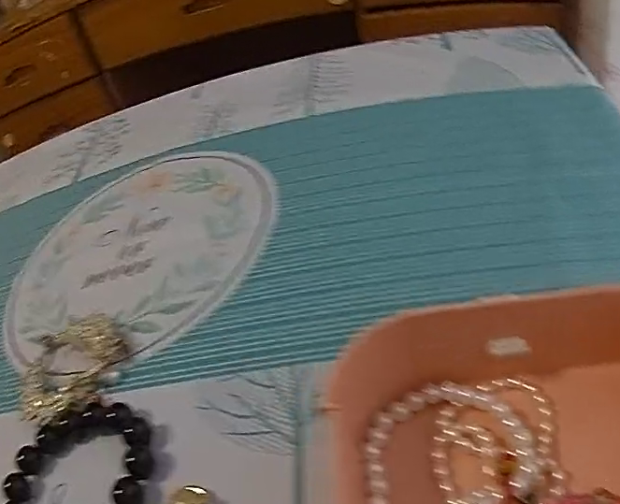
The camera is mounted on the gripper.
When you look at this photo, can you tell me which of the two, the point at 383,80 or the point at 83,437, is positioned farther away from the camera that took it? The point at 383,80
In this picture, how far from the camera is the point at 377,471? 0.200 meters
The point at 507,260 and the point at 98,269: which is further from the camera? The point at 98,269
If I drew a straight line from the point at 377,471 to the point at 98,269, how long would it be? 0.246 meters
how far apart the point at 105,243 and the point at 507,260 0.265 meters
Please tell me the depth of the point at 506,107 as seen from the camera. 0.385 meters
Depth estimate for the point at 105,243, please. 0.387 meters
